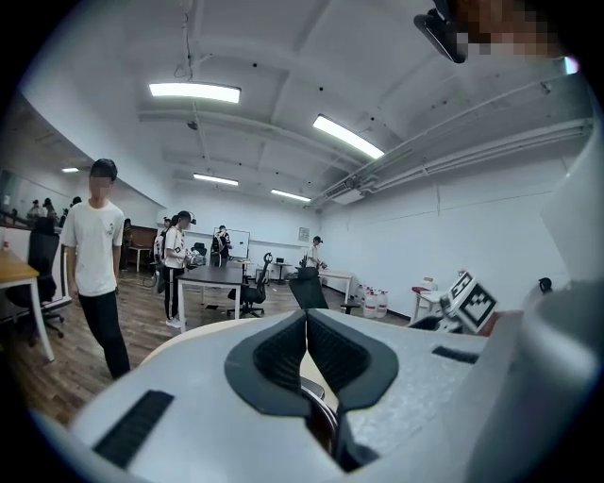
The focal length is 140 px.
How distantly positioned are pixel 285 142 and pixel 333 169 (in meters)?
1.618

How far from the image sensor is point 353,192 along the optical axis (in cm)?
366.3

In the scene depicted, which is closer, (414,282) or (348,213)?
(414,282)

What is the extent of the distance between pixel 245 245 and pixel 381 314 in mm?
4561

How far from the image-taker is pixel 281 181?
4492mm

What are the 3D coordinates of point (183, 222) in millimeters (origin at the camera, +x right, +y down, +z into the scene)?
(-1582, -236, 1549)

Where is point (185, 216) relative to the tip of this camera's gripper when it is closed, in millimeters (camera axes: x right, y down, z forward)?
(-1567, -365, 1447)

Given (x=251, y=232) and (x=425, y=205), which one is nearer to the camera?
(x=425, y=205)

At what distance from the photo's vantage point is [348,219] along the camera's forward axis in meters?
4.555

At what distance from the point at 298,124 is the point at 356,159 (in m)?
1.596

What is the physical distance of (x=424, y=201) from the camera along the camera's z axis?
95.53 inches

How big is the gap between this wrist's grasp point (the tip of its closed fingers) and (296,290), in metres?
1.515

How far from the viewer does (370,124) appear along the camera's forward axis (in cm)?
218.1

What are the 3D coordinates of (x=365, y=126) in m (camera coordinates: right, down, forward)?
(1.240, -2.266, 2.272)

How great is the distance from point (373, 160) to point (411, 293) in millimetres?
2814

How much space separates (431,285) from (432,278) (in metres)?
0.139

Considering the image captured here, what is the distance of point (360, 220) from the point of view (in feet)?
13.442

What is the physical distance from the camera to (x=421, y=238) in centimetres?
244.3

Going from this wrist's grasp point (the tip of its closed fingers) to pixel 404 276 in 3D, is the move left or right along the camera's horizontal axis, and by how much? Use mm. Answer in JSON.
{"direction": "right", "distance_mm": 2175}

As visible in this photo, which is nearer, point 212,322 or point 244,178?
point 212,322

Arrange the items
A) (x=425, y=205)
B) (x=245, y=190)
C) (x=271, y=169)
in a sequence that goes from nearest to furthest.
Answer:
(x=425, y=205)
(x=271, y=169)
(x=245, y=190)

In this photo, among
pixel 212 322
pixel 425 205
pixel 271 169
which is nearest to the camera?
pixel 212 322

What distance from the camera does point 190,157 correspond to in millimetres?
3154

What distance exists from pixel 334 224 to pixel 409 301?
3493 millimetres

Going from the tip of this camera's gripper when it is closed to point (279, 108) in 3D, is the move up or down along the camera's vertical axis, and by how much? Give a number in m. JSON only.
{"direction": "up", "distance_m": 2.425}

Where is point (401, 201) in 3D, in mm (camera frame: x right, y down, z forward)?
(2323, -919, 2937)

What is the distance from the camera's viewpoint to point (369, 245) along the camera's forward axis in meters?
3.675
